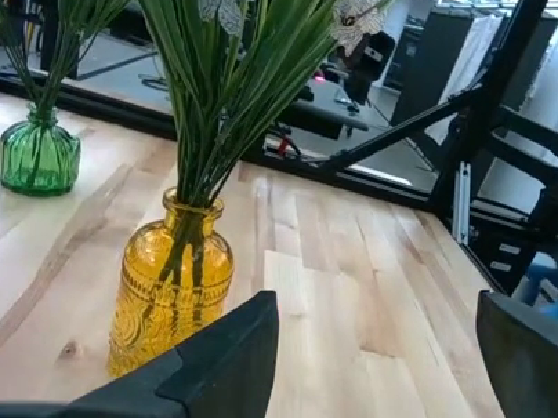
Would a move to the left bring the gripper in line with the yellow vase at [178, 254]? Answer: Yes.
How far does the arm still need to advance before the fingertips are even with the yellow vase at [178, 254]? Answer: In the pointing direction, the distance still to close between the jaws and the yellow vase at [178, 254] is 0.130 m.
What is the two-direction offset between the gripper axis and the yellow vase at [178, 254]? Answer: To line the gripper up with the yellow vase at [178, 254] in its own frame, it should move 0.100 m to the left and 0.040 m down.
